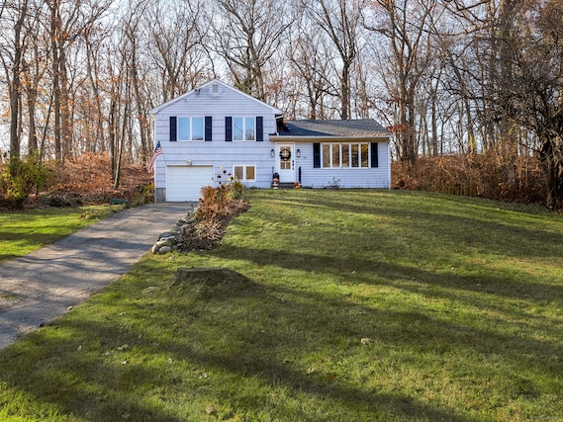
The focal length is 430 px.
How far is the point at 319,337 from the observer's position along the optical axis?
4.64 m

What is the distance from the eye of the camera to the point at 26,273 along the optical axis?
7917mm

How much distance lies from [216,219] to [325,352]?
735 centimetres

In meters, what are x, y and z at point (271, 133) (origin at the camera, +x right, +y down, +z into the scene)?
(-0.49, -3.76, 20.96)

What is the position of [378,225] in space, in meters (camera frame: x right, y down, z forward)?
(2.52, 0.39, 11.27)

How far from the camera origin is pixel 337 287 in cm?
665

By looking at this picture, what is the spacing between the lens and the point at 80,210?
665 inches

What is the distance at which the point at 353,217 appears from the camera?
12249mm

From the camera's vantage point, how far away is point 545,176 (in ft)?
58.2

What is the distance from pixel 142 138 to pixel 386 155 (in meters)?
21.0

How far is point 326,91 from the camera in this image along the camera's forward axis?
3228 centimetres

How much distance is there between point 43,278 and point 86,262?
3.88ft

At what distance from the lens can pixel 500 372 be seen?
152 inches

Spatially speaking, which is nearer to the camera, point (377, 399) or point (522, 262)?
point (377, 399)

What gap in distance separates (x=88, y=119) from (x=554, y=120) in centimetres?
2723

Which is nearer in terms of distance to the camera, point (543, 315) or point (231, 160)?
point (543, 315)

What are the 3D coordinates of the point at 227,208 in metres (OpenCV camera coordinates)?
(-1.59, -0.09, 12.55)

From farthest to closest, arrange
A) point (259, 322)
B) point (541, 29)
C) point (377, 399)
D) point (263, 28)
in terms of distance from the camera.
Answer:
point (263, 28), point (541, 29), point (259, 322), point (377, 399)

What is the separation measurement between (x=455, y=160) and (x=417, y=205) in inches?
341

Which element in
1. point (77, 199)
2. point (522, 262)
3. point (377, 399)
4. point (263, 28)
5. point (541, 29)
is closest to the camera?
point (377, 399)

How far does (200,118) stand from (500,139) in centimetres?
1310

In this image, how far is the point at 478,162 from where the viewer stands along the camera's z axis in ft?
69.1
